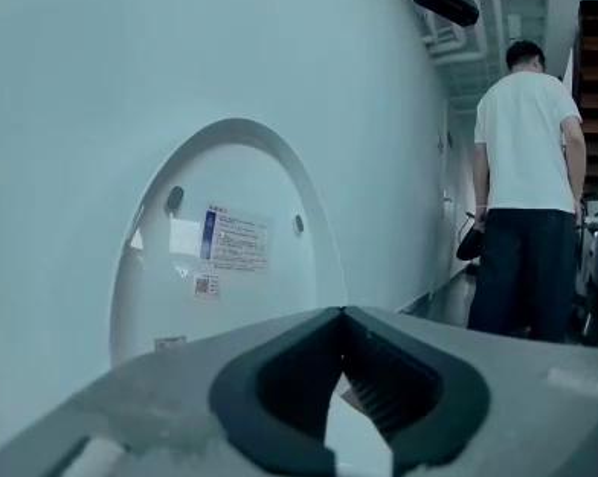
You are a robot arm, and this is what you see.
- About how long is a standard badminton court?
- A standard badminton court is about 13.4 metres long.
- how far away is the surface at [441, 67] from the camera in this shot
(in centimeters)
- About 170.8 cm.
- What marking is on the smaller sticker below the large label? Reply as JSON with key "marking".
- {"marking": "QR code"}
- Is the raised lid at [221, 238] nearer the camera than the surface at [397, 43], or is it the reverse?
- The raised lid at [221, 238].
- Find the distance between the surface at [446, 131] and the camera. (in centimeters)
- About 194.4 cm.
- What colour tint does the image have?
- Bluish-green
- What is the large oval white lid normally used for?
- Covering a toilet
